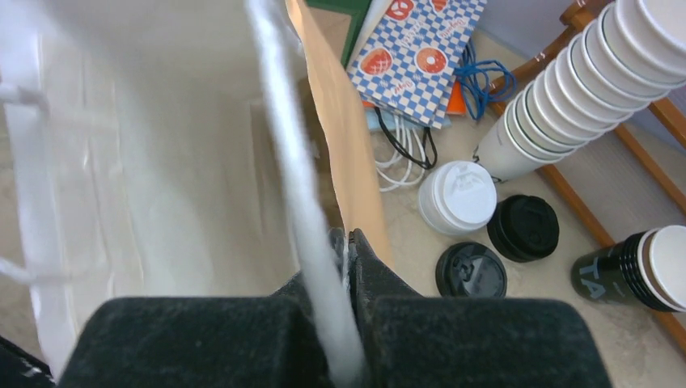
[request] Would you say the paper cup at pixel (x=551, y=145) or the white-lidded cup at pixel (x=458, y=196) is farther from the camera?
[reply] The white-lidded cup
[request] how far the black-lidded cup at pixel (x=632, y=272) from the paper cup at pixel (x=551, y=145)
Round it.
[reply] 16 cm
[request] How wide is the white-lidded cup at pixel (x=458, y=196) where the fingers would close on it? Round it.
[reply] 10 cm
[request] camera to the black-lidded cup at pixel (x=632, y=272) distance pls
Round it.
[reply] 37 cm
